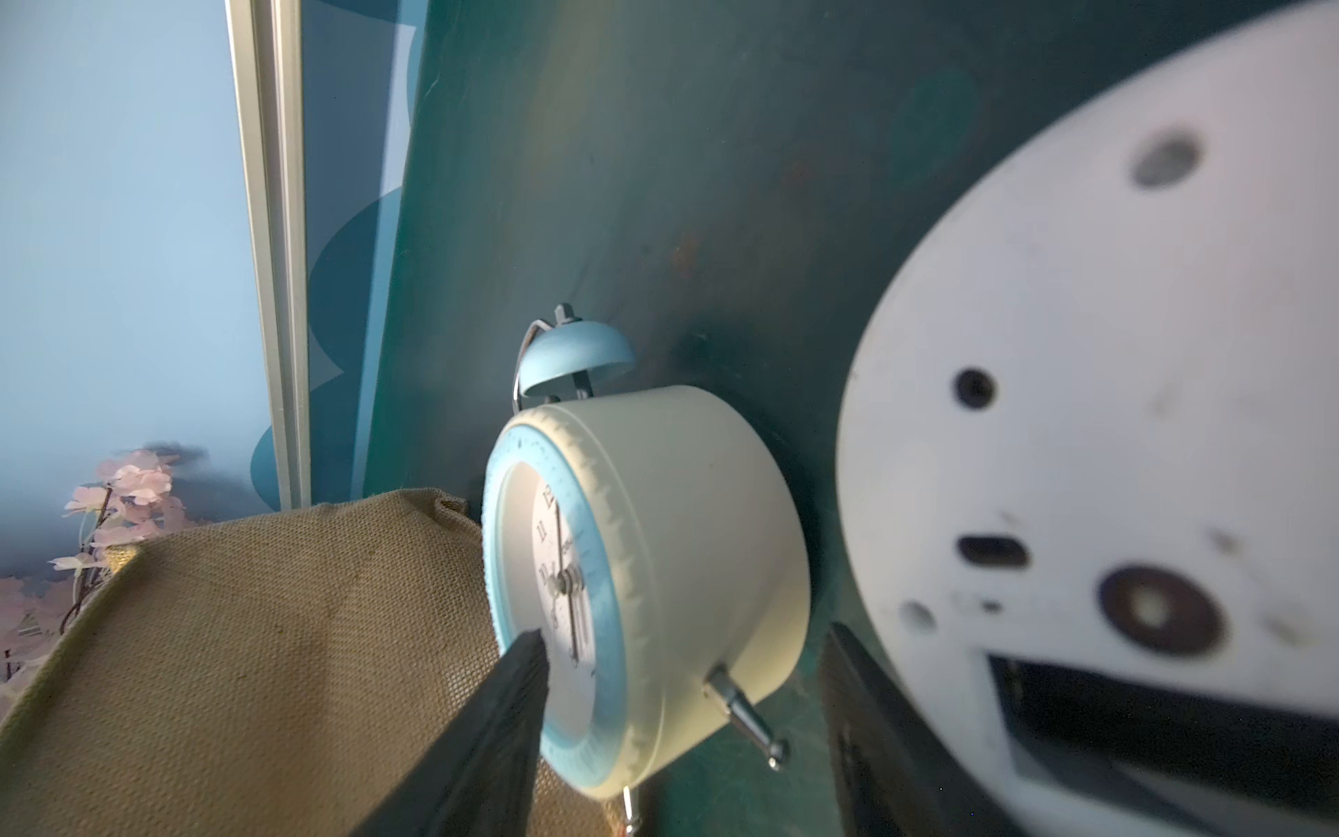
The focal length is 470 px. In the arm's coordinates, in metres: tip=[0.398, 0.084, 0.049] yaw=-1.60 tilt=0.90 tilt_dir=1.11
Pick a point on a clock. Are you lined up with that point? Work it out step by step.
Clock: pixel (653, 579)
Spot straight below the gripper: (670, 673)
Offset right in the picture ~ -0.002 m
Offset up in the picture ~ 0.020 m
Picture right, in the arm's axes = (cos(yaw), sin(yaw)) = (cos(-1.60), sin(-1.60)) = (-0.029, -1.000)
Picture up, in the arm's axes = (-sin(yaw), cos(yaw)) = (1.000, -0.029)
Move = offset right * picture right + offset up * picture up = -0.002 * (-0.029, -1.000) + 0.020 * (1.000, -0.029) = (0.020, 0.001) m
Goal = tip + move = (0.398, 0.084) + (0.020, 0.001) = (0.418, 0.085) m
Length of the move = sqrt(0.020**2 + 0.001**2) = 0.02002 m
Lined up (within 0.02 m)? 0.02002 >= 0.02, so no
